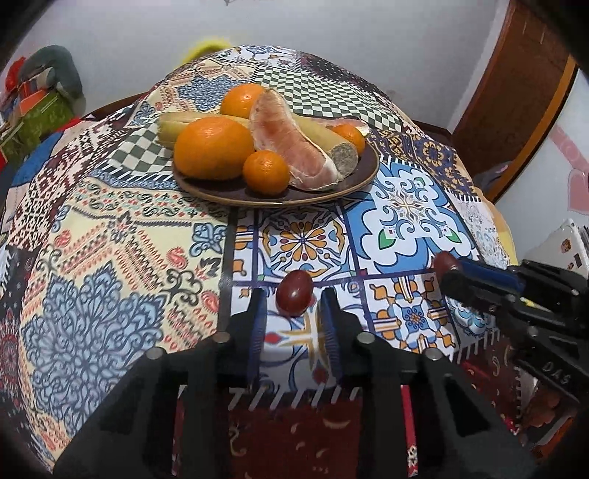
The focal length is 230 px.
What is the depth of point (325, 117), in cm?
29.2
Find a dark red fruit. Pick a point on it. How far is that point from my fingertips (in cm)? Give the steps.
Where the fingertips would meet: pixel (294, 296), depth ~ 13.1 cm
Dark red fruit: pixel (294, 297), depth ~ 11.9 cm
Forward = object depth - fingertip depth = 11.9 - 13.1 = -1.2 cm
Right of the fingertips ~ 0.0 cm
Down from the fingertips ~ -0.3 cm
Total distance = sqrt(forward**2 + right**2 + down**2) = sqrt((-1.2)**2 + 0.0**2 + (-0.3)**2) = 1.2 cm
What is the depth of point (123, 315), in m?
0.100
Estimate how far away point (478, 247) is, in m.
0.171
